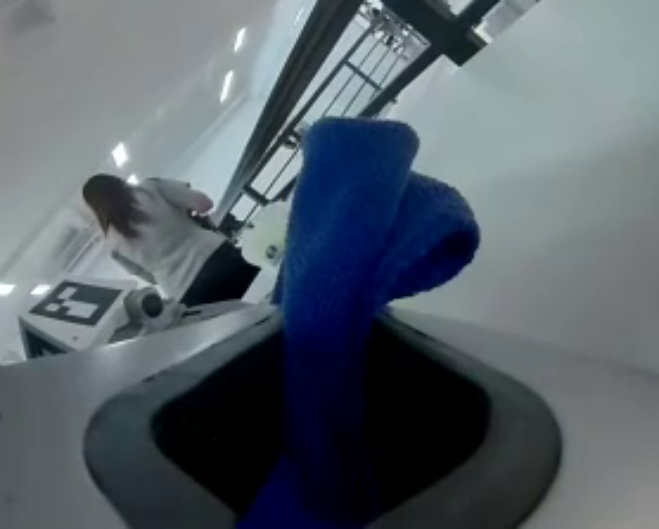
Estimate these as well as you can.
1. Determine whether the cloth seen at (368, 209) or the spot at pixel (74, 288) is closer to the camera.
The cloth seen at (368, 209)
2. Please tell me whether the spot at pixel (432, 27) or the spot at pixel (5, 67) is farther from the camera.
The spot at pixel (5, 67)
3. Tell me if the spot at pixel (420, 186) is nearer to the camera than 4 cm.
No
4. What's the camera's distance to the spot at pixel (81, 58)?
287.6 cm
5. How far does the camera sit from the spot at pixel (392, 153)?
9.8 cm
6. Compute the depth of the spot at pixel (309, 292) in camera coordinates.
10.3 cm
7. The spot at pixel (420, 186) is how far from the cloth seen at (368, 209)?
2.0 cm
